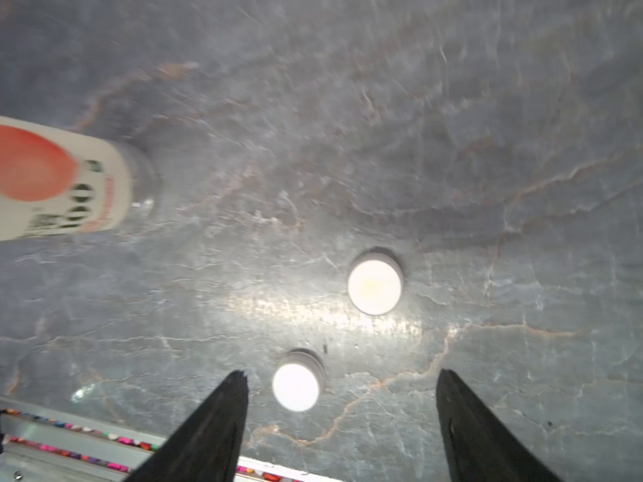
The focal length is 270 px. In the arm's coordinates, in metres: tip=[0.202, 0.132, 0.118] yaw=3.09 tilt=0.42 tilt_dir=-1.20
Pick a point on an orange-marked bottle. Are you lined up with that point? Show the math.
Orange-marked bottle: pixel (39, 179)
Spot straight below the gripper: (365, 301)
Offset right in the image ~ -0.167 m
Offset up in the image ~ 0.071 m
Image right, in the arm's axes = (cos(yaw), sin(yaw)) = (cos(3.09), sin(3.09)) = (-0.999, 0.052)
Image up, in the arm's axes = (-sin(yaw), cos(yaw)) = (-0.052, -0.999)
Move = offset right * image right + offset up * image up = -0.167 * (-0.999, 0.052) + 0.071 * (-0.052, -0.999) = (0.163, -0.080) m
Target = tip + move = (0.202, 0.132) + (0.163, -0.080) = (0.365, 0.052) m
Distance to move = sqrt(0.163**2 + (-0.080)**2) = 0.182 m
Lined up (within 0.02 m)? 0.182 >= 0.02, so no
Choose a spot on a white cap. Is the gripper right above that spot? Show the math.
White cap: pixel (376, 273)
Spot straight below the gripper: (365, 301)
Offset right in the image ~ 0.007 m
Offset up in the image ~ 0.018 m
Image right, in the arm's axes = (cos(yaw), sin(yaw)) = (cos(3.09), sin(3.09)) = (-0.999, 0.052)
Image up, in the arm's axes = (-sin(yaw), cos(yaw)) = (-0.052, -0.999)
Move = offset right * image right + offset up * image up = 0.007 * (-0.999, 0.052) + 0.018 * (-0.052, -0.999) = (-0.008, -0.018) m
Target = tip + move = (0.202, 0.132) + (-0.008, -0.018) = (0.194, 0.114) m
Distance to move = sqrt((-0.008)**2 + (-0.018)**2) = 0.01970 m
Lined up (within 0.02 m)? 0.01970 < 0.02, so yes
